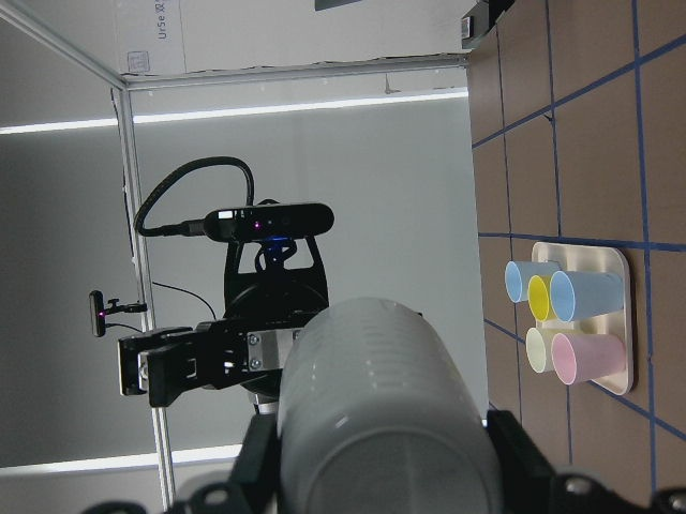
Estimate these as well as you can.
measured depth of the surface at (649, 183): 63.8cm.
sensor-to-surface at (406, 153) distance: 196.5cm.
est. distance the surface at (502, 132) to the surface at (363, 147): 89.7cm.
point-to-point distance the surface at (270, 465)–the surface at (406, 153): 190.7cm.
